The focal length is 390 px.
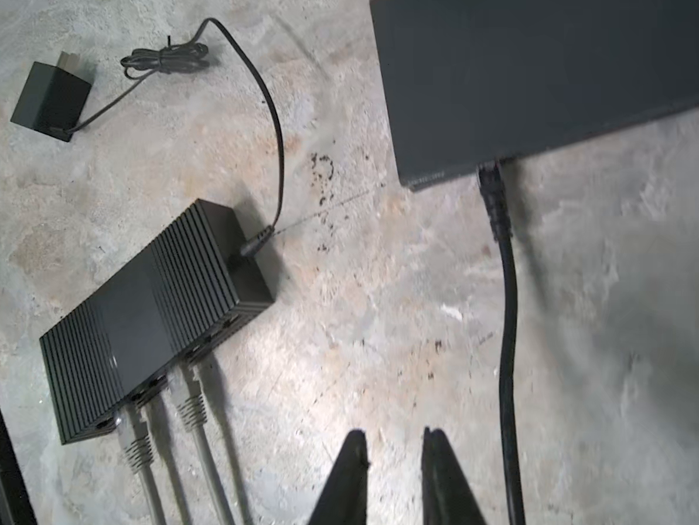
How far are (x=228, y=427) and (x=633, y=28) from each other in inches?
10.85

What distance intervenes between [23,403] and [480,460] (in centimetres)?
32.1

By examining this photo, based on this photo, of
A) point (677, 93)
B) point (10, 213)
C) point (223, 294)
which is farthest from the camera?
point (10, 213)

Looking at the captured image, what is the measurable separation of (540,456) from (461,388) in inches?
1.62

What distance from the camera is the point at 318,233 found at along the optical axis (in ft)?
0.758

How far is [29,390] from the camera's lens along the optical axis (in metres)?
0.319

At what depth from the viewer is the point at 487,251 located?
0.189 metres

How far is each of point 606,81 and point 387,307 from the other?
140 millimetres

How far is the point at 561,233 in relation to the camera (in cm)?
17.5

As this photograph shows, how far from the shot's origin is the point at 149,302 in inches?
9.55

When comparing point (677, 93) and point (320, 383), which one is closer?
point (677, 93)

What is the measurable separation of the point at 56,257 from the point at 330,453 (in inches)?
10.15

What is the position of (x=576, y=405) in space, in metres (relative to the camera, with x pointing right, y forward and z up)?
(0.099, 0.167, -0.057)

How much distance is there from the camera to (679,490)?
14.9cm

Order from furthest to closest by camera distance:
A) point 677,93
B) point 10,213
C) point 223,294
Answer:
1. point 10,213
2. point 223,294
3. point 677,93

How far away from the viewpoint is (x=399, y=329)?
8.05 inches

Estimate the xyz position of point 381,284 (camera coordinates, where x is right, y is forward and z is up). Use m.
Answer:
(0.018, 0.211, -0.010)

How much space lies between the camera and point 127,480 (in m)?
0.270

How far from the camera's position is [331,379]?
0.715ft

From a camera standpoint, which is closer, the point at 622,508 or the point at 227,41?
the point at 622,508

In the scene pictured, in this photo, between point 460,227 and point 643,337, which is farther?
point 460,227

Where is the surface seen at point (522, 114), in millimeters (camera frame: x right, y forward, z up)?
(78, 165, 62)
